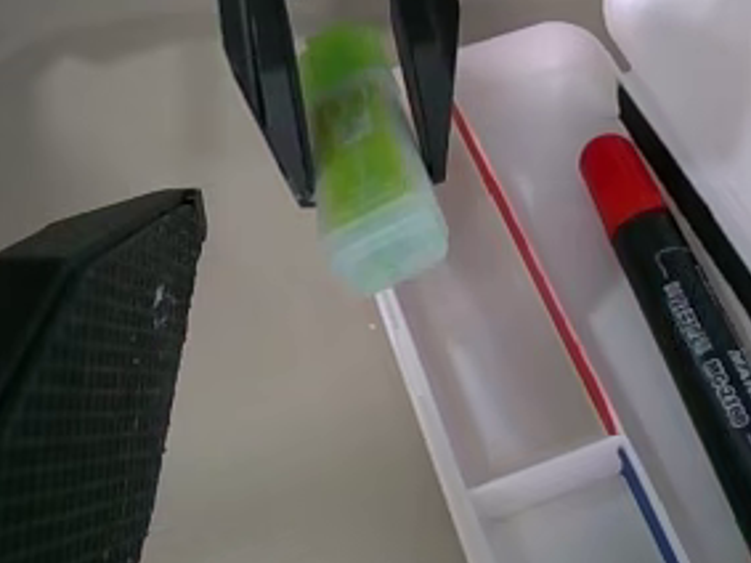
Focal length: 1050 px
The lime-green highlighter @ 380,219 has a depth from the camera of 222 millimetres.
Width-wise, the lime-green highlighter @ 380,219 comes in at 23 millimetres.
